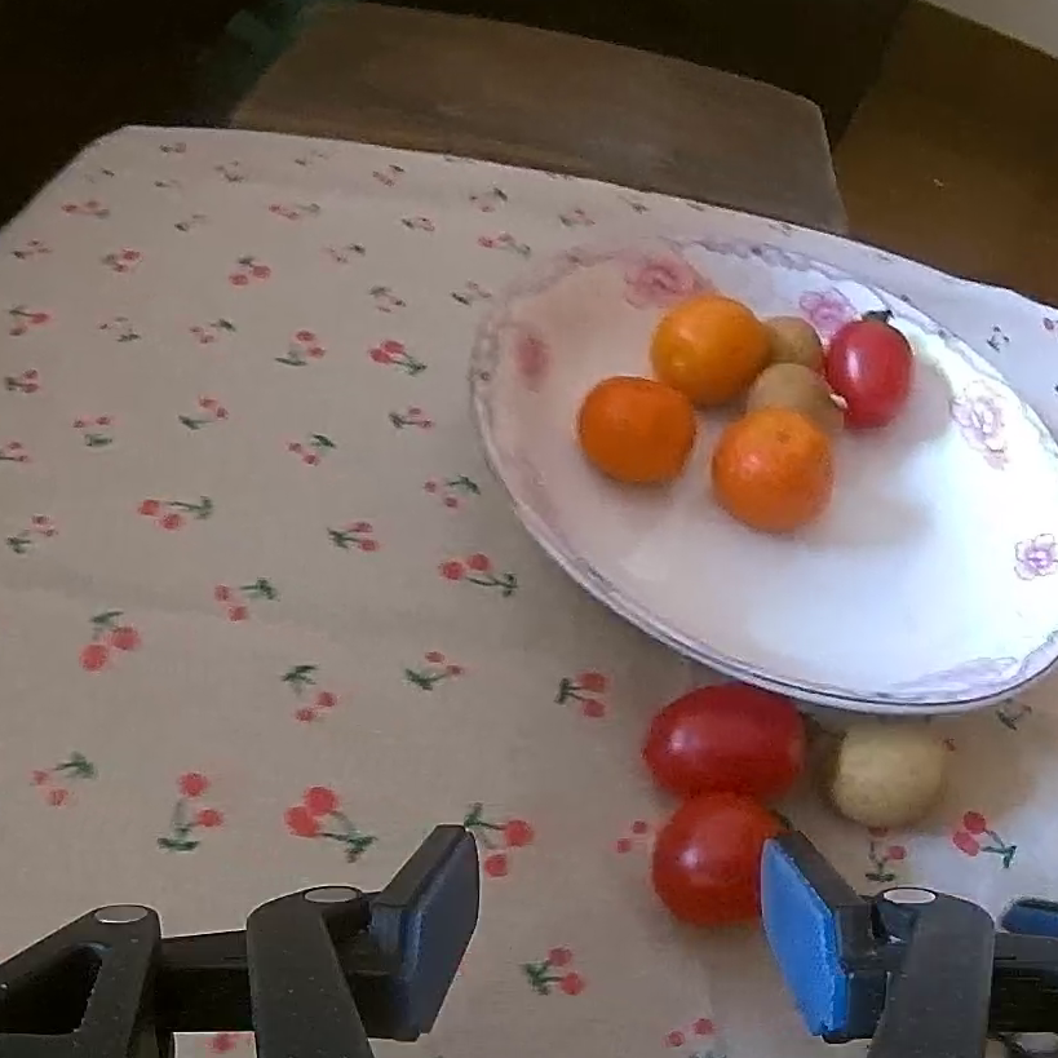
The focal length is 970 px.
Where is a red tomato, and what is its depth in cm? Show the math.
Pixel: (870, 371)
Endpoints: (848, 321), (895, 418)
Size in pixels = sqrt((895 - 848)^2 + (418 - 321)^2) = 108 px
Physical size: about 3.5 cm
Distance = focal length * physical size / size in pixels = 970 * 3.5 / 108 = 31.4 cm
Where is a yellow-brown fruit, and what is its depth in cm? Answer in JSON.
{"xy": [885, 778], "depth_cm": 21.7}
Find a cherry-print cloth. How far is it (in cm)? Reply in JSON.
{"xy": [114, 558], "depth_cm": 21.8}
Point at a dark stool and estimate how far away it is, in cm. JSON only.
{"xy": [553, 87], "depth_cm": 41.8}
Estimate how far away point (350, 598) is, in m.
0.23
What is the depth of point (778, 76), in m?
0.89
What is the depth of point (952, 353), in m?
0.31
